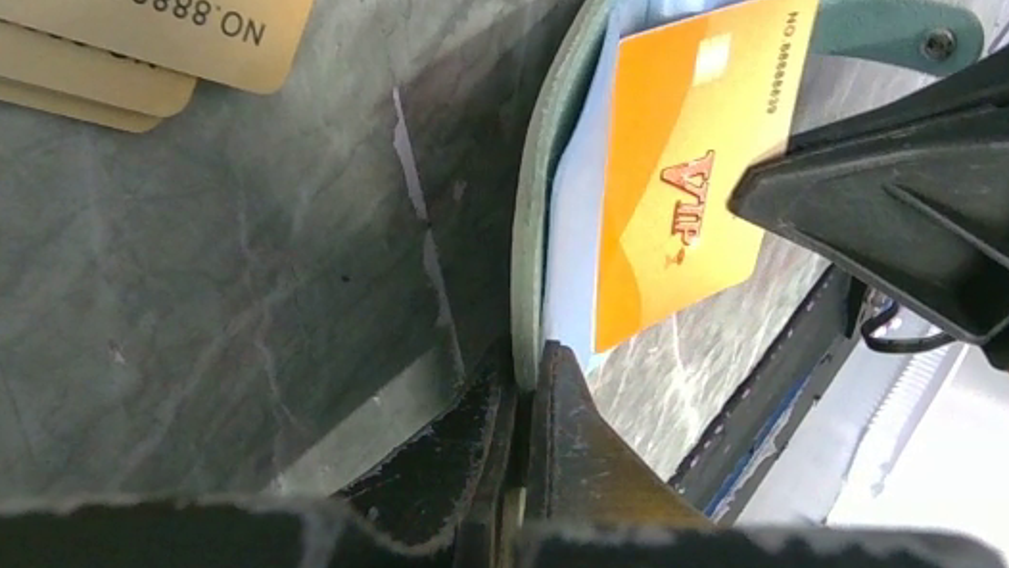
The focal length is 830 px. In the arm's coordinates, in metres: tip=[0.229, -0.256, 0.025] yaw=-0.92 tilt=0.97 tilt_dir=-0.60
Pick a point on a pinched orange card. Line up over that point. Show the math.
Pinched orange card: pixel (706, 75)
Going straight down, the gripper lands at: (465, 322)
Offset right in the image ≈ 0.059 m
Offset up in the image ≈ 0.033 m
Image right, in the arm's axes = (cos(yaw), sin(yaw)) = (cos(-0.92), sin(-0.92)) = (0.606, -0.796)
Image up, in the arm's axes = (-sin(yaw), cos(yaw)) = (0.796, 0.606)
Move = offset right * image right + offset up * image up = 0.059 * (0.606, -0.796) + 0.033 * (0.796, 0.606) = (0.062, -0.027) m
Target = tip + move = (0.229, -0.256) + (0.062, -0.027) = (0.291, -0.283) m
Length of the move = sqrt(0.062^2 + (-0.027)^2) = 0.068 m
Lined up already (within 0.02 m)? 0.068 >= 0.02, so no
